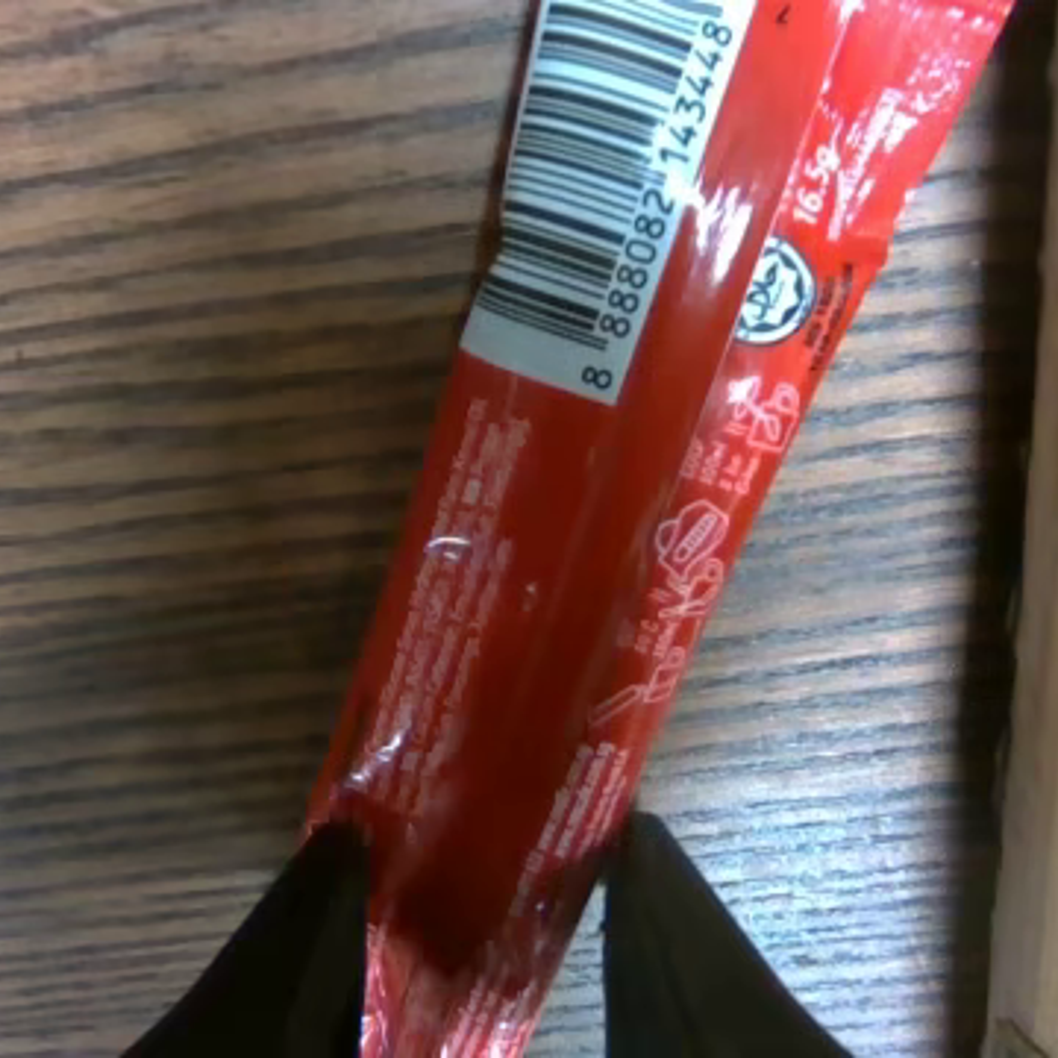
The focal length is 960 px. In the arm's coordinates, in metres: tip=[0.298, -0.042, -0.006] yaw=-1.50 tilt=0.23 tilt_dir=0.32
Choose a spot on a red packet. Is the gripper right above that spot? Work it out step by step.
Red packet: at (736, 121)
Spot straight below the gripper: (463, 869)
Error right in the image ≈ 0.021 m
Error up in the image ≈ 0.069 m
Image right, in the arm's axes = (cos(yaw), sin(yaw)) = (cos(-1.50), sin(-1.50)) = (0.071, -0.997)
Image up, in the arm's axes = (-sin(yaw), cos(yaw)) = (0.997, 0.071)
Move = error right × image right + error up × image up = 0.021 × (0.071, -0.997) + 0.069 × (0.997, 0.071) = (0.070, -0.016) m
Goal = tip + move = (0.298, -0.042) + (0.070, -0.016) = (0.368, -0.058) m
Length of the move = √(0.070² + (-0.016)²) = 0.072 m
Lined up (within 0.02 m)? 0.072 ≥ 0.02, so no
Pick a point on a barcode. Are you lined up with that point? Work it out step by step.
Barcode: at (636, 57)
Spot straight below the gripper: (463, 869)
Error right in the image ≈ 0.013 m
Error up in the image ≈ 0.074 m
Image right, in the arm's axes = (cos(yaw), sin(yaw)) = (cos(-1.50), sin(-1.50)) = (0.071, -0.997)
Image up, in the arm's axes = (-sin(yaw), cos(yaw)) = (0.997, 0.071)
Move = error right × image right + error up × image up = 0.013 × (0.071, -0.997) + 0.074 × (0.997, 0.071) = (0.075, -0.008) m
Goal = tip + move = (0.298, -0.042) + (0.075, -0.008) = (0.373, -0.050) m
Length of the move = √(0.075² + (-0.008)²) = 0.075 m
Lined up (within 0.02 m)? 0.075 ≥ 0.02, so no
